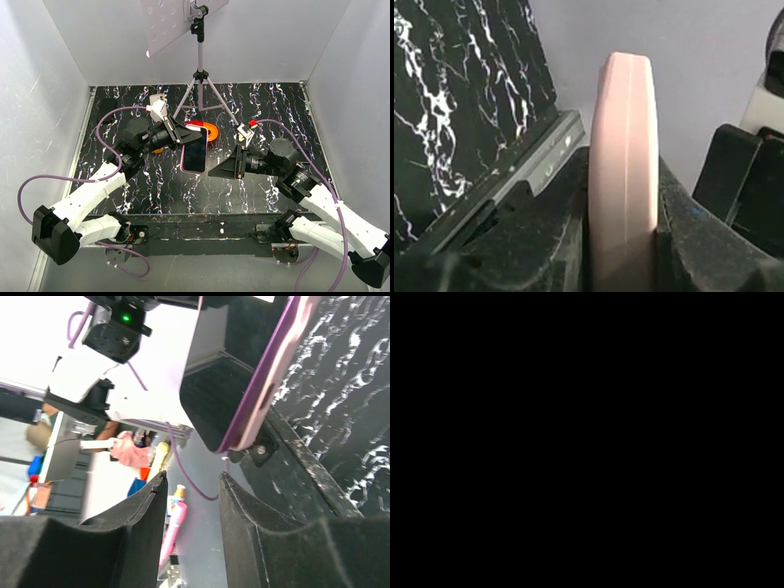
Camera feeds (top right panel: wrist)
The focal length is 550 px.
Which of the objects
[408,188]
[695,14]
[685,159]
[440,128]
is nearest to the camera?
[408,188]

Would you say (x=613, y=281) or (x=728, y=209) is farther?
(x=728, y=209)

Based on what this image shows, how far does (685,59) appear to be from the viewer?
2.401ft

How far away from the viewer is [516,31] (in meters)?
0.702

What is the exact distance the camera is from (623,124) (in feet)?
0.348

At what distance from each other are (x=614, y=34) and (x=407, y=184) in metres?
0.366

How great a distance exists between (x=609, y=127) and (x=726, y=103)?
26.37 inches

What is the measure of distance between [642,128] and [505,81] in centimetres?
58.0

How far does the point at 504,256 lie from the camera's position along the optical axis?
80 mm

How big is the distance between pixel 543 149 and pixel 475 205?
0.173 metres

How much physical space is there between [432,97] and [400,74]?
4.7 centimetres

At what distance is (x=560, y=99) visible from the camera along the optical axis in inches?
32.83

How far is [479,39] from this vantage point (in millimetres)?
626

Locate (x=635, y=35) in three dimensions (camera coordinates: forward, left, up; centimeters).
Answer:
(73.9, -6.4, 15.2)

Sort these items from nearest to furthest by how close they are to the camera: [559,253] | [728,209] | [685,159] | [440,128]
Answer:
[559,253], [728,209], [440,128], [685,159]

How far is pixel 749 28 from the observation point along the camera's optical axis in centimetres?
67.9

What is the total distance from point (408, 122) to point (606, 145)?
0.442 metres

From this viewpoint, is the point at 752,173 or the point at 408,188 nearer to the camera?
the point at 752,173

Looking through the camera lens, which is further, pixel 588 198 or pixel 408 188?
pixel 408 188

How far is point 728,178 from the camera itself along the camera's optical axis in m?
0.247

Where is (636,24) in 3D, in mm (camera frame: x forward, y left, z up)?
(730, -66, 166)

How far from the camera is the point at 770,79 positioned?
0.251 meters

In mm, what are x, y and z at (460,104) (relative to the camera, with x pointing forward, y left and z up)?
(584, 135, 44)
